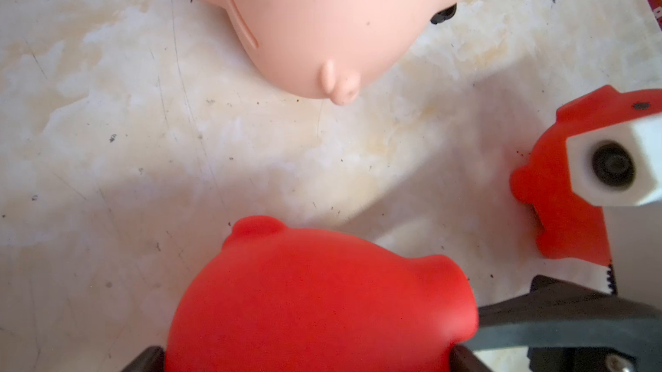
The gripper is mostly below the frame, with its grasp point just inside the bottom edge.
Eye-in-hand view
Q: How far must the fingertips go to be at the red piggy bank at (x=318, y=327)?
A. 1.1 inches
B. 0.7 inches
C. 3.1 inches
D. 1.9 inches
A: A.
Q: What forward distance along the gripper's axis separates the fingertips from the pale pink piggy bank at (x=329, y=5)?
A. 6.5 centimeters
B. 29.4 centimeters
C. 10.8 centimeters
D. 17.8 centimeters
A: A.
